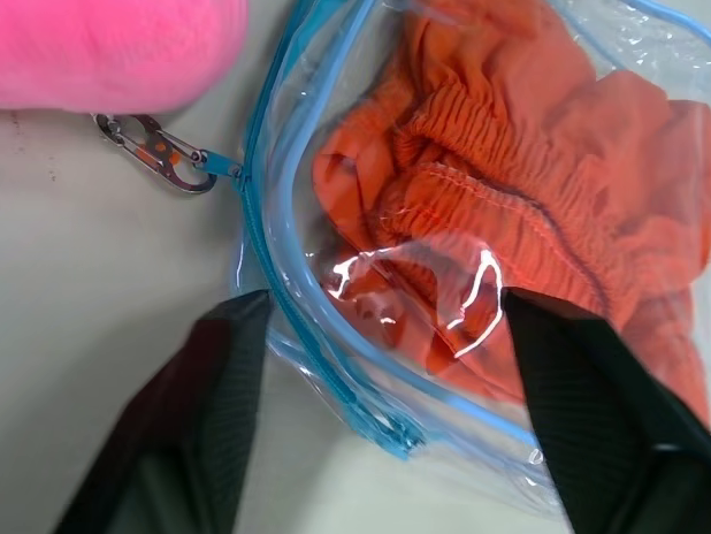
If I'm looking through this camera, how far away is the surface at 306,491?
About 12.3 cm

If I'm looking through this camera, how far away is the surface at 130,101?
About 10.7 cm

If I'm looking through this camera, how far away is the surface at 448,252?
About 12.3 cm

